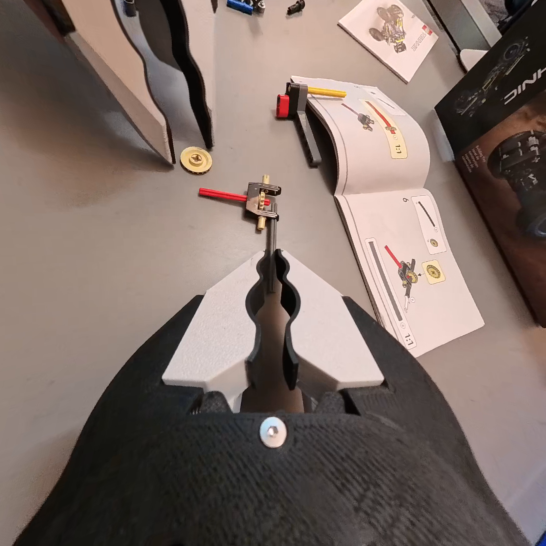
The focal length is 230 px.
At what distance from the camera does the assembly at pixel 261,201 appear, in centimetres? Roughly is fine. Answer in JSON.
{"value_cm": 15}
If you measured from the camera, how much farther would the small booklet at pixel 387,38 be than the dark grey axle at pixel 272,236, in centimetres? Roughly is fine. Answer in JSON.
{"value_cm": 12}
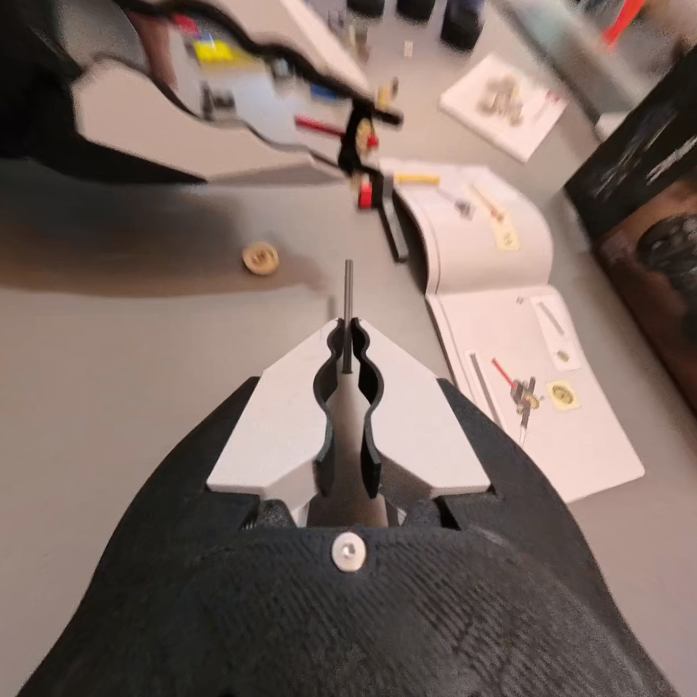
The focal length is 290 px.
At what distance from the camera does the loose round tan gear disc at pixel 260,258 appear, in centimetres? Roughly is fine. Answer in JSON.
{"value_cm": 18}
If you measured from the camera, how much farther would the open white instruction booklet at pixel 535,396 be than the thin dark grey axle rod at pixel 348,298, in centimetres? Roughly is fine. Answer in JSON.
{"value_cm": 3}
